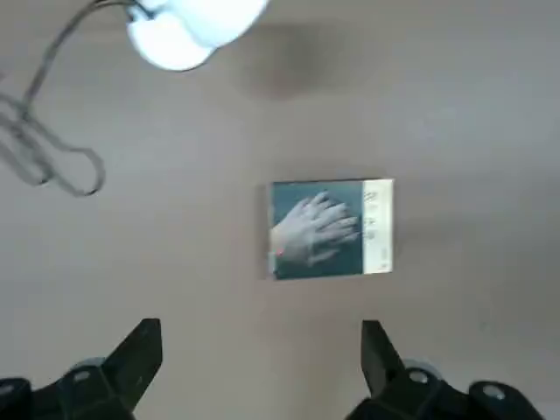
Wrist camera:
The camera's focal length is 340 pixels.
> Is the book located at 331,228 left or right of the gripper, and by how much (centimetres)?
8.5 centimeters to the right.
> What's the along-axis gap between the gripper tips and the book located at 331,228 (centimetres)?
42.3 centimeters.
